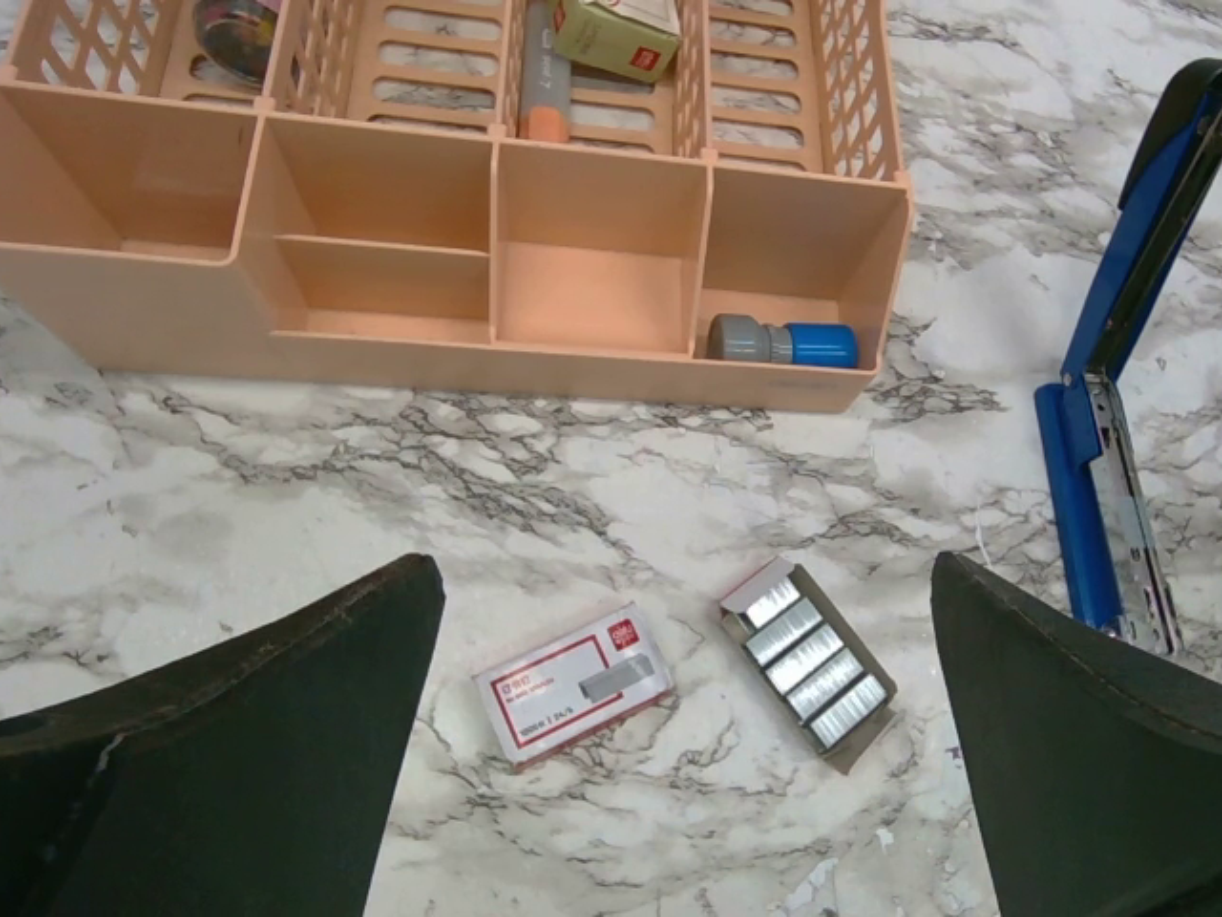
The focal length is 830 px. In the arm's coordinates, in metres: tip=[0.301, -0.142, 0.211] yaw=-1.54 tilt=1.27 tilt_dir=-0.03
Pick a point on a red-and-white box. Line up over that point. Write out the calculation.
Red-and-white box: at (589, 677)
Going straight down, the gripper lands at: (600, 696)
Error right in the image: about -0.006 m
Error up in the image: about 0.007 m
Image right, in the arm's axes = (cos(yaw), sin(yaw)) = (cos(-1.54), sin(-1.54)) = (0.031, -1.000)
Image up, in the arm's axes = (-sin(yaw), cos(yaw)) = (1.000, 0.031)
Move = error right * image right + error up * image up = -0.006 * (0.031, -1.000) + 0.007 * (1.000, 0.031) = (0.007, 0.006) m
Goal = tip + move = (0.301, -0.142) + (0.007, 0.006) = (0.308, -0.136) m
Length of the move = sqrt(0.007^2 + 0.006^2) = 0.009 m
Already lined up (within 0.02 m)? 0.009 < 0.02, so yes
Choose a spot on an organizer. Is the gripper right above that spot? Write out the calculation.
Organizer: at (178, 163)
Going straight down, the gripper lands at: (600, 696)
Error right in the image: about -0.174 m
Error up in the image: about 0.188 m
Image right, in the arm's axes = (cos(yaw), sin(yaw)) = (cos(-1.54), sin(-1.54)) = (0.031, -1.000)
Image up, in the arm's axes = (-sin(yaw), cos(yaw)) = (1.000, 0.031)
Move = error right * image right + error up * image up = -0.174 * (0.031, -1.000) + 0.188 * (1.000, 0.031) = (0.183, 0.180) m
Goal = tip + move = (0.301, -0.142) + (0.183, 0.180) = (0.484, 0.038) m
Length of the move = sqrt(0.183^2 + 0.180^2) = 0.257 m
Lined up (within 0.02 m)? 0.257 >= 0.02, so no
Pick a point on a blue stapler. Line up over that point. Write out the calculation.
Blue stapler: at (1201, 113)
Going straight down, the gripper lands at: (600, 696)
Error right in the image: about 0.213 m
Error up in the image: about 0.211 m
Image right, in the arm's axes = (cos(yaw), sin(yaw)) = (cos(-1.54), sin(-1.54)) = (0.031, -1.000)
Image up, in the arm's axes = (-sin(yaw), cos(yaw)) = (1.000, 0.031)
Move = error right * image right + error up * image up = 0.213 * (0.031, -1.000) + 0.211 * (1.000, 0.031) = (0.218, -0.206) m
Goal = tip + move = (0.301, -0.142) + (0.218, -0.206) = (0.519, -0.348) m
Length of the move = sqrt(0.218^2 + (-0.206)^2) = 0.300 m
Already lined up (within 0.02 m)? 0.300 >= 0.02, so no
